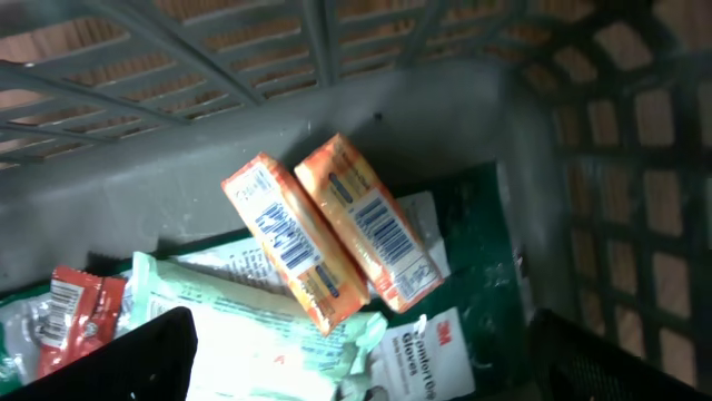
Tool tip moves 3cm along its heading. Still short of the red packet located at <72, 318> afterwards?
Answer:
Yes
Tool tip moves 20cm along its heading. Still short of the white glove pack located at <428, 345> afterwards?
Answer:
No
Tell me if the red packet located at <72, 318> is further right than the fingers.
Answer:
No
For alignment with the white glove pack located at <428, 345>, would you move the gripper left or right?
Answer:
right
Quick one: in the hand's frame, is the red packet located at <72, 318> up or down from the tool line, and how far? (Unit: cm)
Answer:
7 down
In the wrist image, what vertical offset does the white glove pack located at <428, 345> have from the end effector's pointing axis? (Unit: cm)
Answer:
10 down
